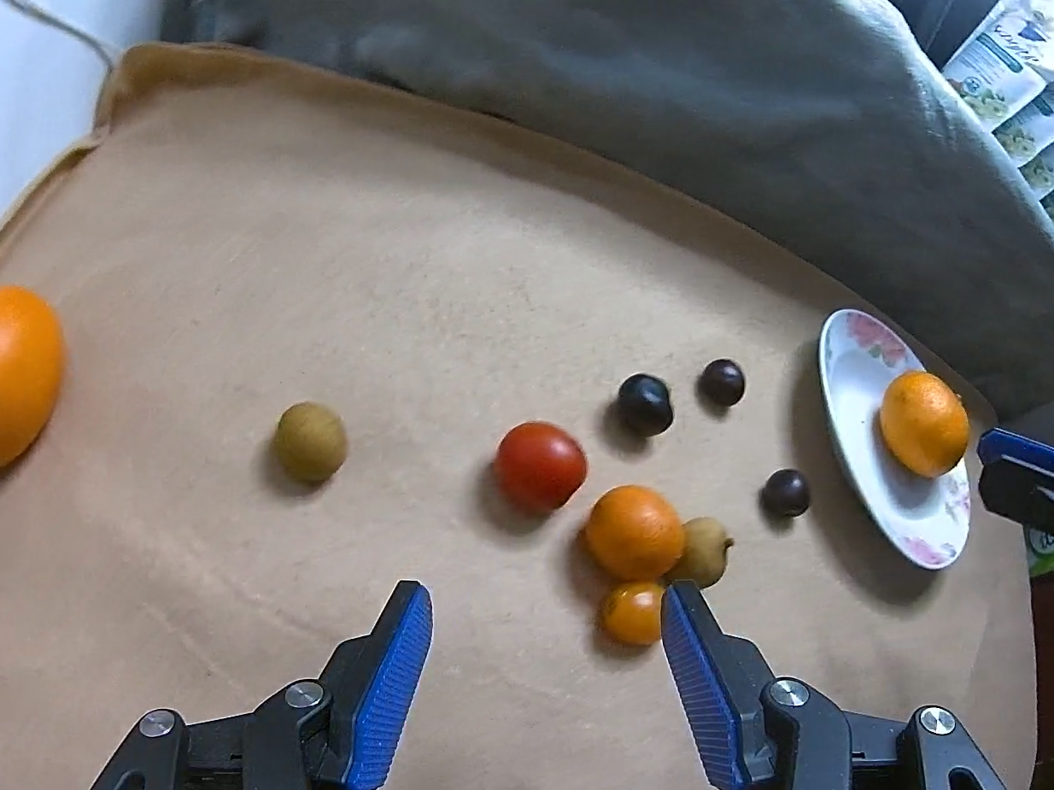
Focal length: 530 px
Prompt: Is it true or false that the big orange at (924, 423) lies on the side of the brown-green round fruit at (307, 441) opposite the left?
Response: True

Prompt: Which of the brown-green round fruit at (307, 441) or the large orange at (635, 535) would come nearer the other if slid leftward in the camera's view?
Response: The large orange

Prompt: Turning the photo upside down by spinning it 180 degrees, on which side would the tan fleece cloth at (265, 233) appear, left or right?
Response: Right

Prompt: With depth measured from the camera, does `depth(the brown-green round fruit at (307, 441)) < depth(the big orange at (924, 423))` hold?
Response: Yes

